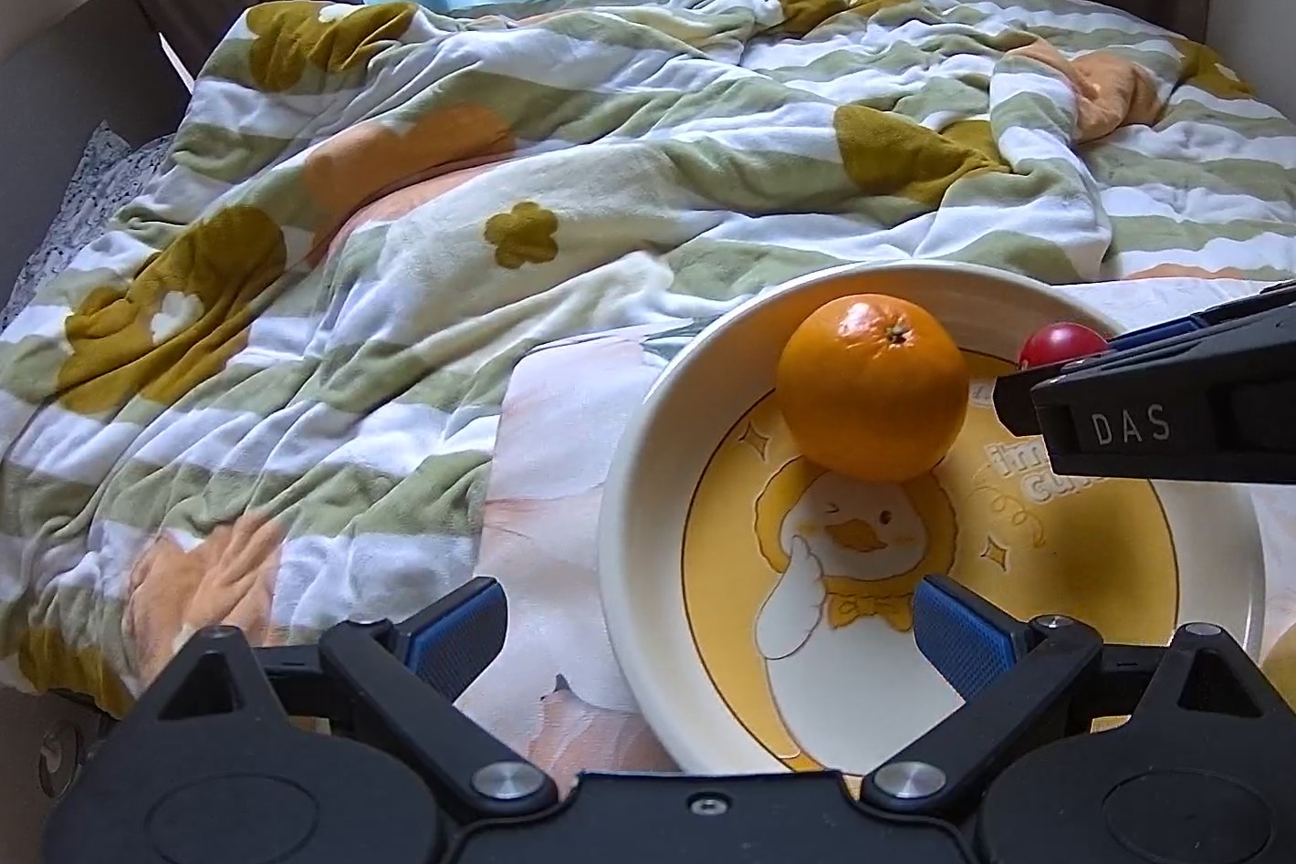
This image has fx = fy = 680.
> How far should the jaws open to grab the orange located at [873, 385], in centimeters? Just the number.
5.8
> I'm wondering how far the orange located at [873, 385] is from the white plate located at [636, 522]. I need it in centimeters. Just the number.
7.4
> Ranking the white plate located at [636, 522] and the rumpled striped flower blanket located at [527, 175] by distance from the camera, which comes out farther?
rumpled striped flower blanket
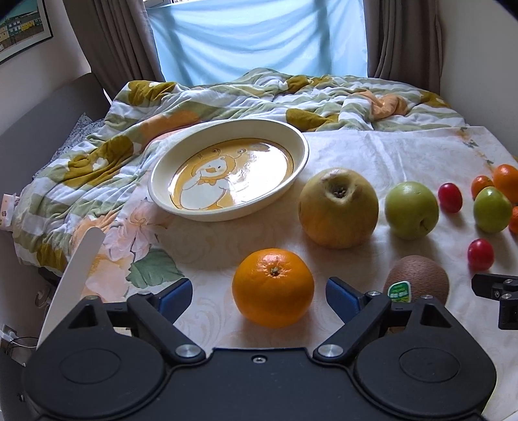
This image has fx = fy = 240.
> I'm wondering how far the orange located at [273, 287] is from the cloth-covered desk located at [372, 155]. I need it in centimeters. Just the number.
23.6
> Ranking the rumpled quilt located at [97, 155] and the cloth-covered desk located at [372, 155] by distance from the camera, which comes out farther?
rumpled quilt
